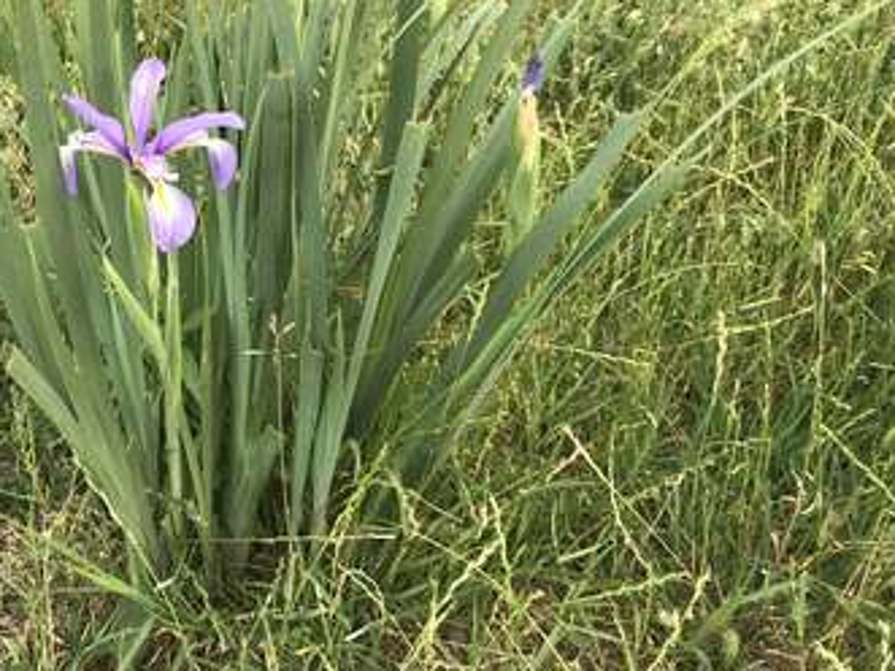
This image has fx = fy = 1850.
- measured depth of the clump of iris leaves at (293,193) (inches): 51.1
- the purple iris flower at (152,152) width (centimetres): 12.3
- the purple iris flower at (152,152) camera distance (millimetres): 1225
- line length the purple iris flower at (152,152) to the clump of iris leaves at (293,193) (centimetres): 12.3
